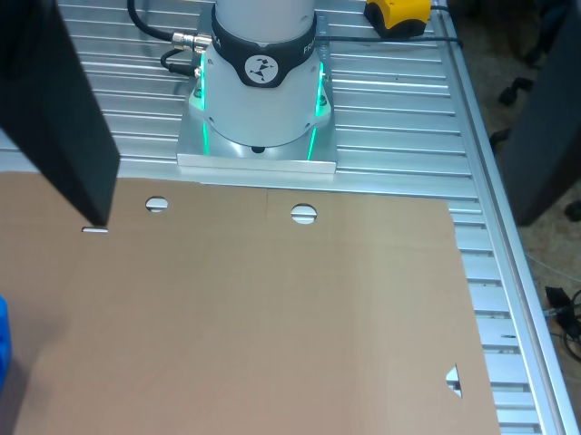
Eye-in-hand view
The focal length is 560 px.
what is distance of the point at (174,283) to the camera
Answer in a sentence.
Seen from the camera, the point at (174,283) lies at a depth of 23.1 in.
Does the camera see the point at (38,323) from a shorter distance than the point at (29,202)?
yes
depth check: the point at (367,210) vs the point at (241,55), which is farther
Answer in a sentence.
As for the point at (367,210) and the point at (241,55), the farther away is the point at (367,210).
Along the viewing direction, how far away is the point at (123,354)? Answer in a sentence.
The depth of the point at (123,354) is 21.1 in.
depth from camera for the point at (208,288)
Answer in a sentence.
Along the camera's viewing axis, the point at (208,288) is 23.1 in out.
What's the length of the vector from the point at (123,354) to the point at (38,323)? Answer in a sentence.
The point at (123,354) and the point at (38,323) are 3.5 in apart.
